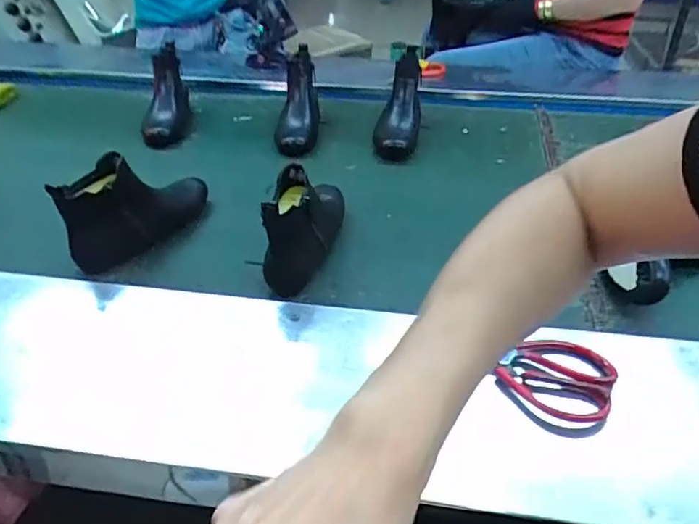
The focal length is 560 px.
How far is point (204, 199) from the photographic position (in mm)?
911

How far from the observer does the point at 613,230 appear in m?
0.303

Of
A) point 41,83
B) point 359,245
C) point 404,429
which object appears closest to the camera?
point 404,429

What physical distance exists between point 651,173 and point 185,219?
2.302ft

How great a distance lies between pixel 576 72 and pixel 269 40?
76.7cm

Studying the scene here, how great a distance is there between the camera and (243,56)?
1.546 metres

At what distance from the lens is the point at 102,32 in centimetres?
177.5

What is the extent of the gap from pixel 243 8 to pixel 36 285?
3.755 feet

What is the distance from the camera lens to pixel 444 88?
4.181ft

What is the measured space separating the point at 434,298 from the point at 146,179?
101.8 cm

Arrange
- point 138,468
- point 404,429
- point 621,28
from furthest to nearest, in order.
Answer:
point 621,28 > point 138,468 > point 404,429

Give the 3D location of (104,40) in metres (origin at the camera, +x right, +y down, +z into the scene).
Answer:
(-0.770, -0.698, 1.767)

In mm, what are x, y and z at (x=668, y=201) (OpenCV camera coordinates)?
(169, -32, 294)

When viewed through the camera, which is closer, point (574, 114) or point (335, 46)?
point (574, 114)

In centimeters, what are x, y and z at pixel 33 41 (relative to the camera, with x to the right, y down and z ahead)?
(-102.5, -71.6, 182.8)

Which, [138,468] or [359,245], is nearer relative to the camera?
[138,468]

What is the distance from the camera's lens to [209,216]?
899 millimetres

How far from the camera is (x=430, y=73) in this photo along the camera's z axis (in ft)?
4.408

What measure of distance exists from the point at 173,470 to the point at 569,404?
0.376 metres

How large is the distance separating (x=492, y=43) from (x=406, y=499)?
140.0 cm

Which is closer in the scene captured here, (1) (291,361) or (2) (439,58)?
(1) (291,361)

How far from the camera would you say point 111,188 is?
735 mm

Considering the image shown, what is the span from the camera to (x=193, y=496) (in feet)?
1.704
